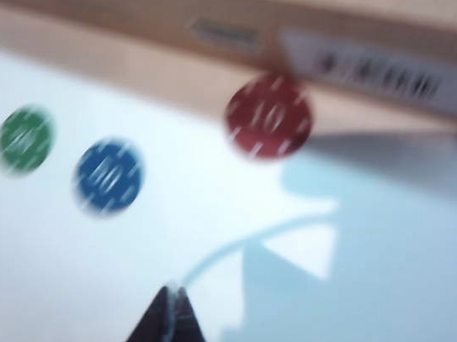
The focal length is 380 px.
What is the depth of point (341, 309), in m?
0.144
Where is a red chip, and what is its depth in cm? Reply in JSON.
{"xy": [268, 114], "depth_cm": 16.8}
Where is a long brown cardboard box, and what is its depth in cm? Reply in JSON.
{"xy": [365, 14], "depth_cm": 9.6}
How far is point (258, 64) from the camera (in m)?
0.161
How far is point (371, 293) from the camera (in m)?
0.142
